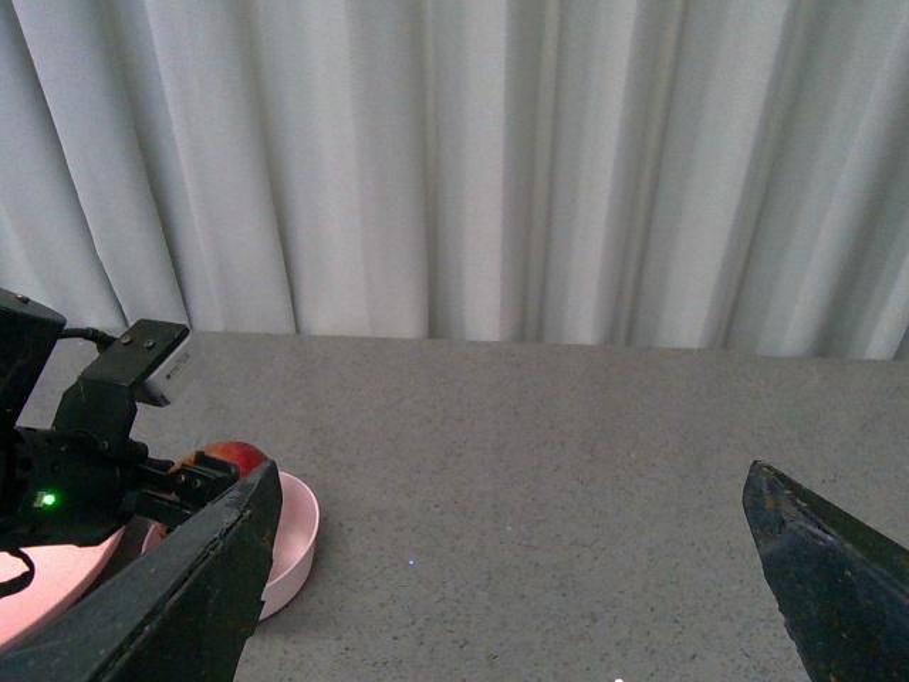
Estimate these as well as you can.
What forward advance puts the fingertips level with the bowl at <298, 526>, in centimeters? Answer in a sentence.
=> The approach-axis offset between the TCP and the bowl at <298, 526> is 22.9 centimeters.
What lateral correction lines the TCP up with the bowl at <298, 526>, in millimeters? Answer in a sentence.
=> The TCP must translate sideways to align with the bowl at <298, 526>, by 128 millimeters to the left.
